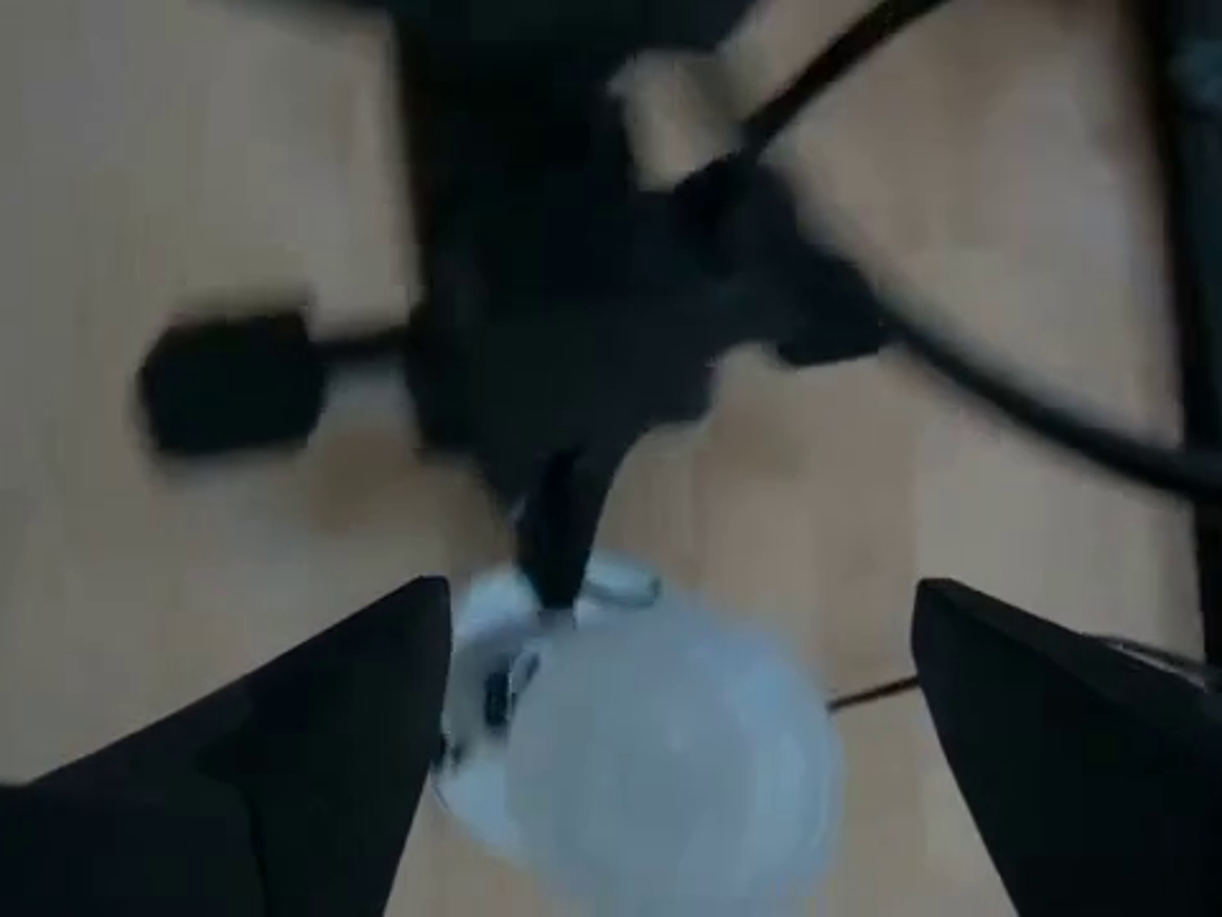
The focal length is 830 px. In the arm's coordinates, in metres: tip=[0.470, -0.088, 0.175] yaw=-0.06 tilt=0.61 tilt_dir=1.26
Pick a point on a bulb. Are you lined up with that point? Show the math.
Bulb: at (655, 760)
Where the gripper would land, going straight down: (625, 615)
Error right in the image ~ 0.002 m
Error up in the image ~ -0.024 m
Image right, in the arm's axes = (cos(yaw), sin(yaw)) = (cos(-0.06), sin(-0.06)) = (0.998, -0.060)
Image up, in the arm's axes = (-sin(yaw), cos(yaw)) = (0.060, 0.998)
Move = error right * image right + error up * image up = 0.002 * (0.998, -0.060) + (-0.024) * (0.060, 0.998) = (0.001, -0.024) m
Target = tip + move = (0.470, -0.088) + (0.001, -0.024) = (0.471, -0.112) m
Length of the move = sqrt(0.001**2 + (-0.024)**2) = 0.024 m
Lined up (within 0.02 m)? 0.024 >= 0.02, so no
